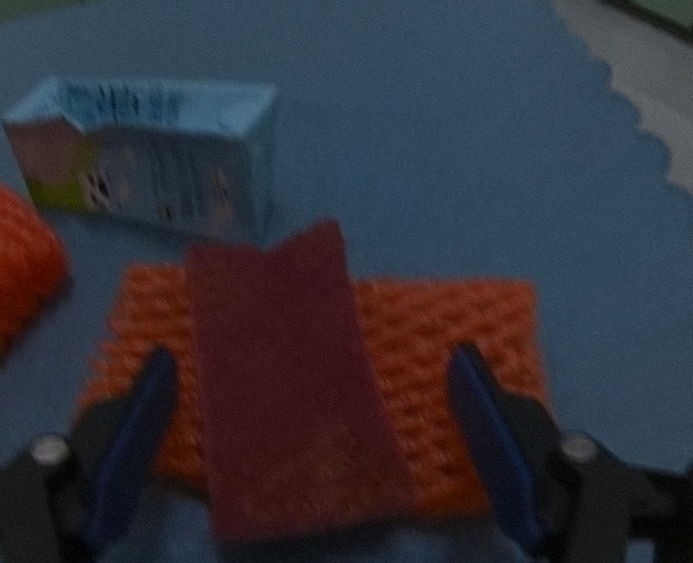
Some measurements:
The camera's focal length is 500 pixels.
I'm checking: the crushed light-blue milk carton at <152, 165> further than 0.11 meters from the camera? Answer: yes
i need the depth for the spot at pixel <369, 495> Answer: 0.096 meters
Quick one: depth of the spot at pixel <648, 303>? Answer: 0.145 meters
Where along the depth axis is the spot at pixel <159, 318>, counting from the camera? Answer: 0.134 meters
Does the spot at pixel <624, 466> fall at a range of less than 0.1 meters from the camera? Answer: yes
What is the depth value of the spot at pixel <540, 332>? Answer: 0.145 meters
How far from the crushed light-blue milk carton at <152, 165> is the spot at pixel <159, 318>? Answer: 0.062 meters
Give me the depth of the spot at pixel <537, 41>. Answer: 0.261 meters
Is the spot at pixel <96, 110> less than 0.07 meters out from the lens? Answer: no
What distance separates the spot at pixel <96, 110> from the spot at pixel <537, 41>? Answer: 0.249 meters
